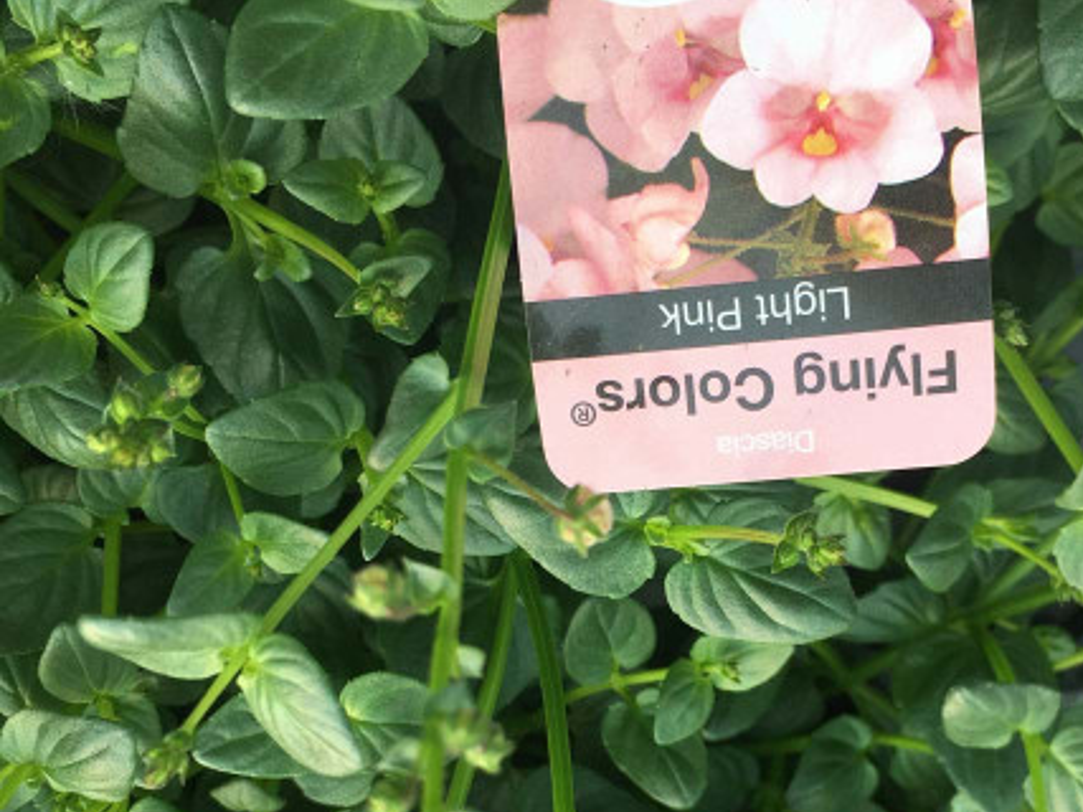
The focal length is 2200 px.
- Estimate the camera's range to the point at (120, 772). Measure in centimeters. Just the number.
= 26.9
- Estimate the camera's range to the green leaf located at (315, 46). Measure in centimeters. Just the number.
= 25.5
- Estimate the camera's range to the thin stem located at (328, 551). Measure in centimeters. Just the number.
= 25.1
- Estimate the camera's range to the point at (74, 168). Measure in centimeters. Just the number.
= 30.9
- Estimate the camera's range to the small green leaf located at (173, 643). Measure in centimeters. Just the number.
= 24.1
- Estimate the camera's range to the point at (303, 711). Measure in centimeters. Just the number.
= 25.0
